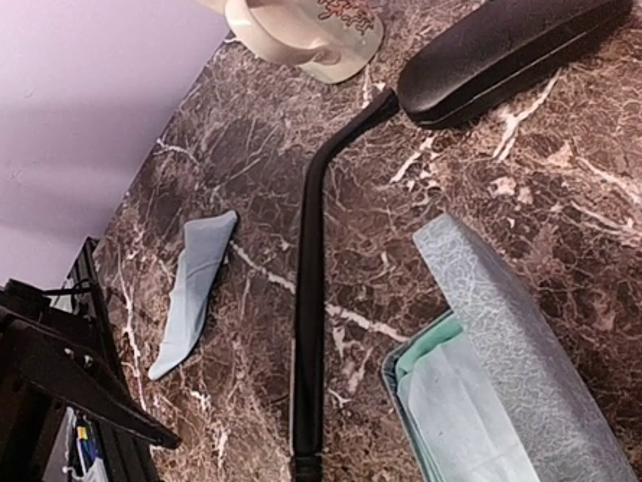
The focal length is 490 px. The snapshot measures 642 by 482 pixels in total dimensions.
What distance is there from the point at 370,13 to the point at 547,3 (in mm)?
164

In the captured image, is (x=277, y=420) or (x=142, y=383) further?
(x=142, y=383)

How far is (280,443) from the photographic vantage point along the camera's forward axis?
0.29 metres

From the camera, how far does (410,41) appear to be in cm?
35.5

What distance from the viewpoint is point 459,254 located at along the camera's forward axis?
0.523 ft

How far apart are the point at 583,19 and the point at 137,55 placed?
0.56 metres

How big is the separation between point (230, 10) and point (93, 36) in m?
0.39

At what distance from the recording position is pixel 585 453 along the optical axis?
110 mm

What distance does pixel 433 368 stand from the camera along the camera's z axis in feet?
0.77

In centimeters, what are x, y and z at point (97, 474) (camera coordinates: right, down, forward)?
(-22.9, 23.7, 43.2)

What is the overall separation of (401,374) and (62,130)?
1.946ft

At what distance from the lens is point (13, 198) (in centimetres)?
63.7

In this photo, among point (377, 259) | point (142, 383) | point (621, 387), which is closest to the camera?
point (621, 387)

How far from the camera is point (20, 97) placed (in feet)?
1.86

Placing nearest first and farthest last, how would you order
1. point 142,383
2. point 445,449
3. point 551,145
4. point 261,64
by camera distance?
point 445,449
point 551,145
point 142,383
point 261,64

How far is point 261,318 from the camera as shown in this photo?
0.35 m

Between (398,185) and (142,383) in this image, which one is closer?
(398,185)

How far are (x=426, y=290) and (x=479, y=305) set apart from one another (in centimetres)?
11.9

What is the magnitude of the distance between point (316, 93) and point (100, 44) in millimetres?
357

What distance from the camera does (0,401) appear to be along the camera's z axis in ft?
0.56

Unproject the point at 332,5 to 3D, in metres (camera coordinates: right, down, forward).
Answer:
(0.009, -0.172, 0.334)

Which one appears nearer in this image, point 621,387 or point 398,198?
point 621,387

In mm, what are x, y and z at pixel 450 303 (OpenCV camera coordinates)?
(42, 20, 155)
